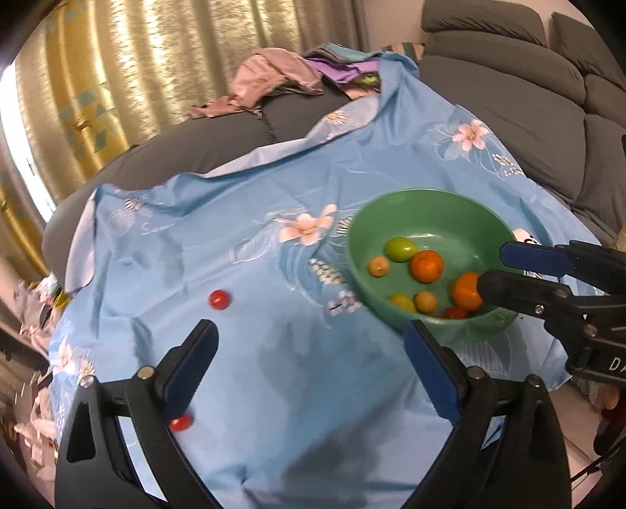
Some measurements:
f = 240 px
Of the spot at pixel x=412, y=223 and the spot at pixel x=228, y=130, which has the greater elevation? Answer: the spot at pixel x=228, y=130
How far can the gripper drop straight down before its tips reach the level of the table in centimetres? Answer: 13.0 centimeters
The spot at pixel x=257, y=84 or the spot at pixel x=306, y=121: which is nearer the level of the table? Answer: the spot at pixel x=306, y=121
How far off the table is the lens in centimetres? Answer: 24.6 centimeters
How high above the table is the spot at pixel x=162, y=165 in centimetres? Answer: 12.4 centimeters
